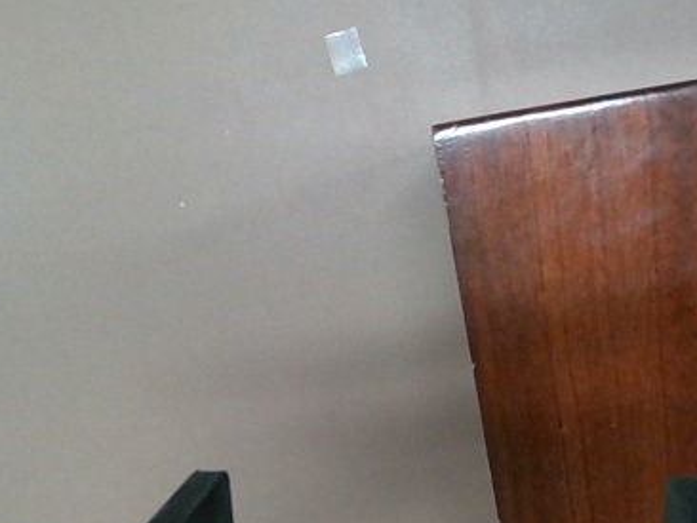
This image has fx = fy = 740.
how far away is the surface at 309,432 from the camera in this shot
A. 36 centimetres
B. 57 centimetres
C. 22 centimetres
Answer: B. 57 centimetres
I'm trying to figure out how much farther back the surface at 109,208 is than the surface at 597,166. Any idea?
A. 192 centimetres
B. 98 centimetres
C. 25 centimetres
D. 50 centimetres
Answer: C. 25 centimetres
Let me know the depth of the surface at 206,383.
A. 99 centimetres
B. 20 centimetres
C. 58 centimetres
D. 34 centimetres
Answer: C. 58 centimetres
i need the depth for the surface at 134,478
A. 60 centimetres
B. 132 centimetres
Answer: A. 60 centimetres
